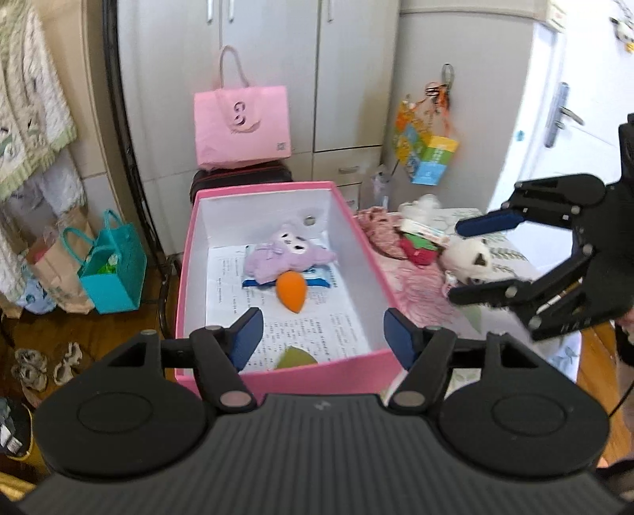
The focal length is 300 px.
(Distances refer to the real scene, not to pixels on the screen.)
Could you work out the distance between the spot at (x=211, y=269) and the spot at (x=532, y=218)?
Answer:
41.8 centimeters
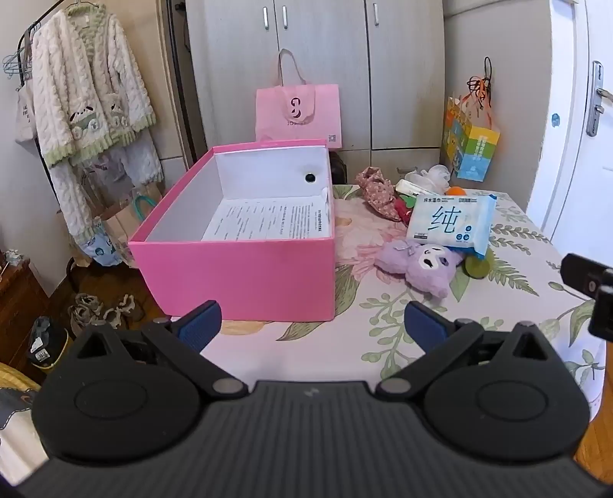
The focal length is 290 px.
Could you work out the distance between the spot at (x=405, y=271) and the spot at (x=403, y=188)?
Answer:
17.2 centimeters
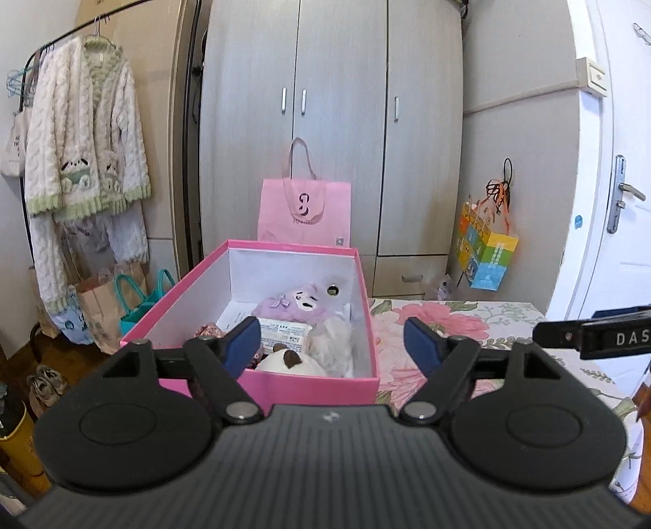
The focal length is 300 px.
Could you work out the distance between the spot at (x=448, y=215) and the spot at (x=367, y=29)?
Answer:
85.7 centimeters
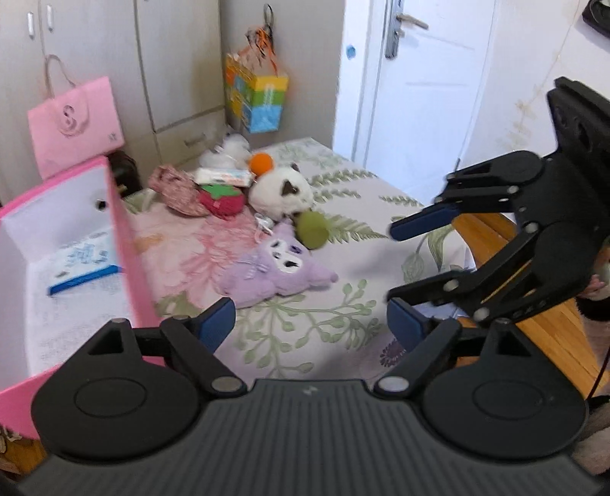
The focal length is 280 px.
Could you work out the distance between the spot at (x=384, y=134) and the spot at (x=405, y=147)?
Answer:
17.0 centimeters
